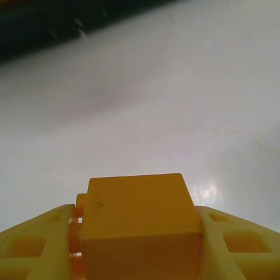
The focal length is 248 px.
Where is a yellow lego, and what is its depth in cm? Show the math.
Location: (142, 208)
Endpoints: (82, 227), (203, 227)
Size in pixels = 203 - 82 = 121 px
Physical size ≈ 3.7 cm
Depth = focal length · physical size / size in pixels = 248 · 3.7 / 121 = 7.6 cm
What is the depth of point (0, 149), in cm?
18.0
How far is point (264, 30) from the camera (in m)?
0.187
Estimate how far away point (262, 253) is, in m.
0.059
